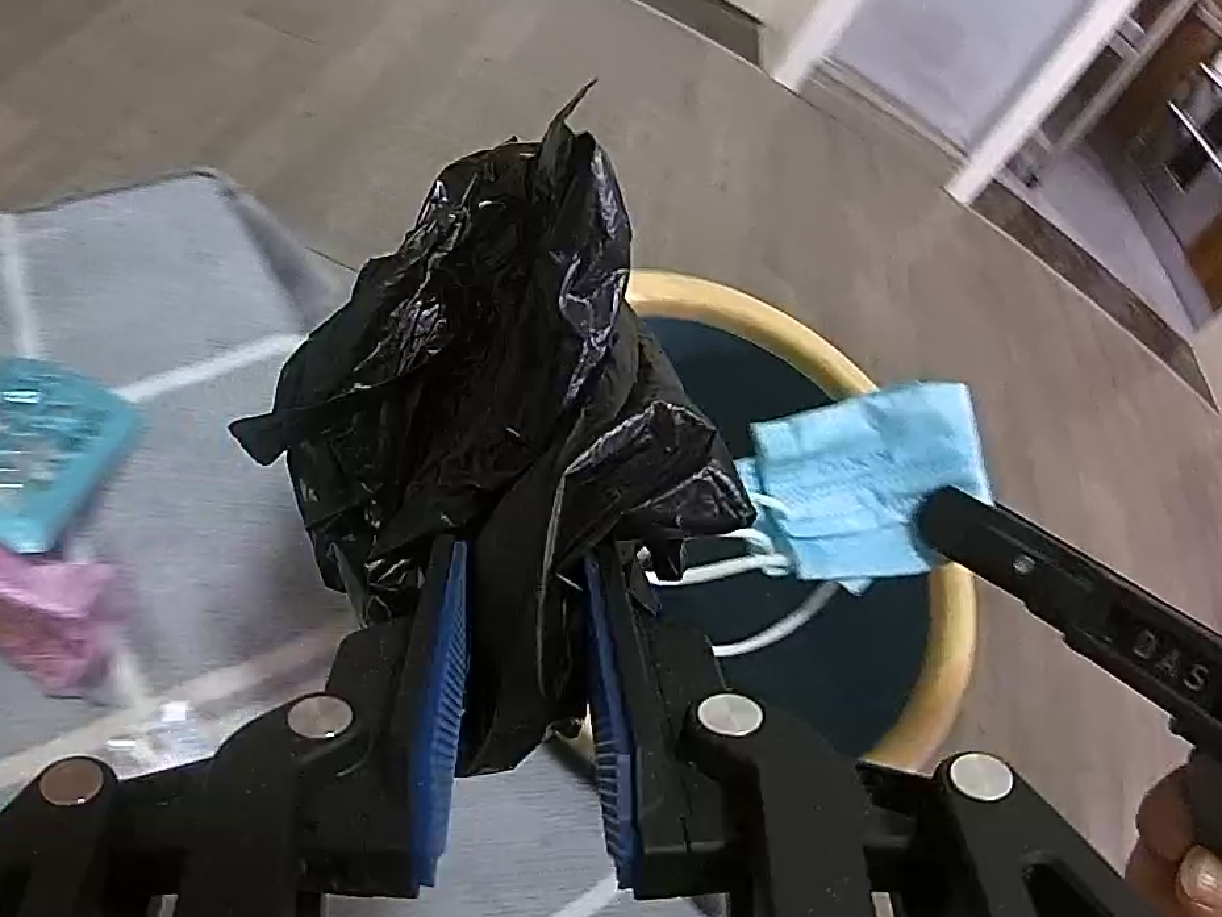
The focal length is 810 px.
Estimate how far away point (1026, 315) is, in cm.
121.6
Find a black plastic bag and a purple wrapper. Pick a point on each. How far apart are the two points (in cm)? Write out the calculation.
Black plastic bag: pixel (487, 391), depth ≈ 12.2 cm
Purple wrapper: pixel (42, 611), depth ≈ 18.6 cm
Gap in the image plane ≈ 14.0 cm
Depth gap = 18.6 - 12.2 = 6.4 cm
Straight-line distance = √(gap in the image plane² + depth gap²) = √(14.0² + 6.4²) = 15.4 cm
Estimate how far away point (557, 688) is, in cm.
10.8
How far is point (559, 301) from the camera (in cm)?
12.1
